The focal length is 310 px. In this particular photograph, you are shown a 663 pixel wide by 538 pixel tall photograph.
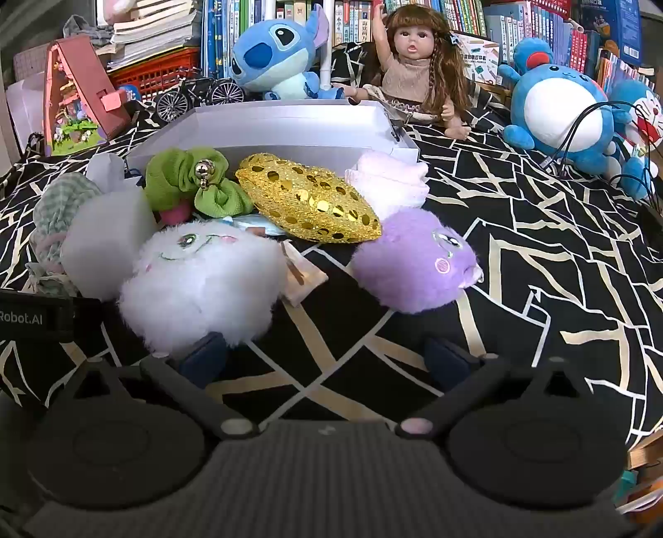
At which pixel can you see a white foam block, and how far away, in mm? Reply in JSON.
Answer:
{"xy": [103, 244], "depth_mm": 142}

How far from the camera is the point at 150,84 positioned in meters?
0.481

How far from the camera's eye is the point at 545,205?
10.94 inches

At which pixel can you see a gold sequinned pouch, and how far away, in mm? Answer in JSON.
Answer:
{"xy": [311, 203], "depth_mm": 148}

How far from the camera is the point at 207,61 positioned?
48.5 centimetres

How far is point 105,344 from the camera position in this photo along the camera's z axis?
14.0 centimetres

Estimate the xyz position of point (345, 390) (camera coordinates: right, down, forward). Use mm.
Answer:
(8, 58, 133)

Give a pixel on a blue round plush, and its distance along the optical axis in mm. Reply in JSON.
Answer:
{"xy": [559, 103], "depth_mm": 338}

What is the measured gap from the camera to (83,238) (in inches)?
5.61

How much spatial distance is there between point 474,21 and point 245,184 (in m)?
0.667

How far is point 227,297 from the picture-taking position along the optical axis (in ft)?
0.449

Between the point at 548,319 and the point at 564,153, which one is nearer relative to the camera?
the point at 548,319

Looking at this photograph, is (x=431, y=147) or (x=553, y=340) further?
(x=431, y=147)

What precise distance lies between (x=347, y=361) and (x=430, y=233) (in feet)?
0.276

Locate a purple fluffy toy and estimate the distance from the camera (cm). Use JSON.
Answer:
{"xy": [414, 260], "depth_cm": 15.4}

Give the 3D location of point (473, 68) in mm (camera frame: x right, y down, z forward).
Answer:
(289, -389, 473)

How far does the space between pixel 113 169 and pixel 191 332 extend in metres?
0.166

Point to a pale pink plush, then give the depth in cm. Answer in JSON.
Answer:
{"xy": [389, 182], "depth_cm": 20.4}

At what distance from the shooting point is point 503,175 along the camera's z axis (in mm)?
326

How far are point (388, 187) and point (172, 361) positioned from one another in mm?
170

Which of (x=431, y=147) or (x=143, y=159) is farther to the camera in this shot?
(x=431, y=147)

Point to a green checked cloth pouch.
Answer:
(54,206)

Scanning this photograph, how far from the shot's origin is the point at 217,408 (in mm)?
61
